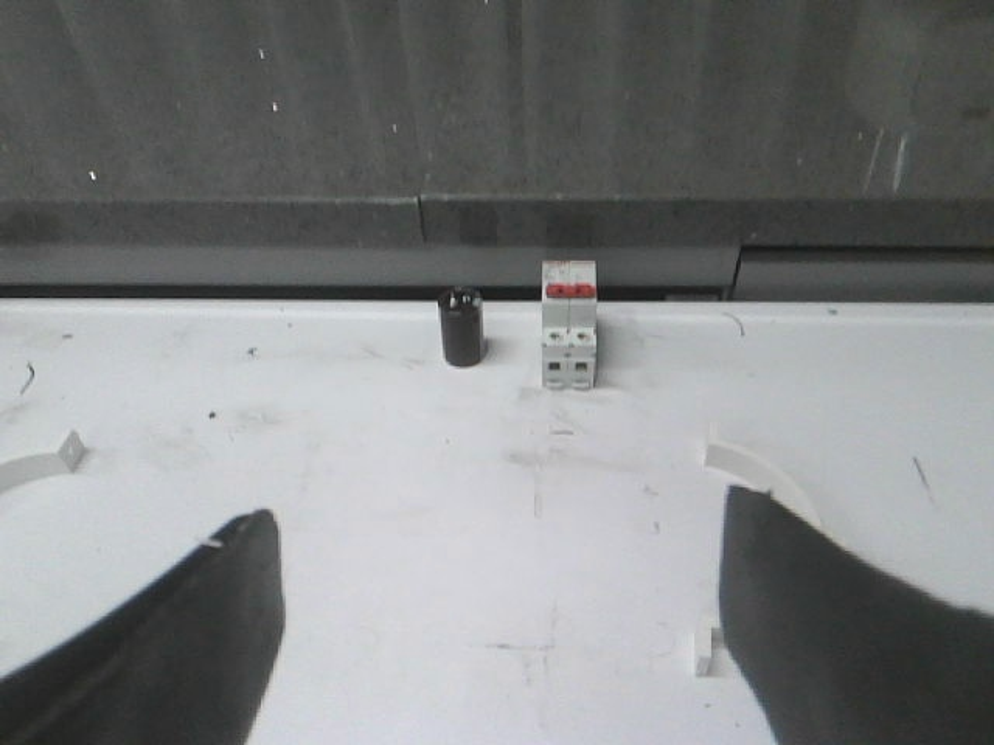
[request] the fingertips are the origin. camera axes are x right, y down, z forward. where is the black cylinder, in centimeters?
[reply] [-2.4, -6.6, 38.7]
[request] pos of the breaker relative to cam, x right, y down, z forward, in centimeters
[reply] [4.8, -4.8, 48.8]
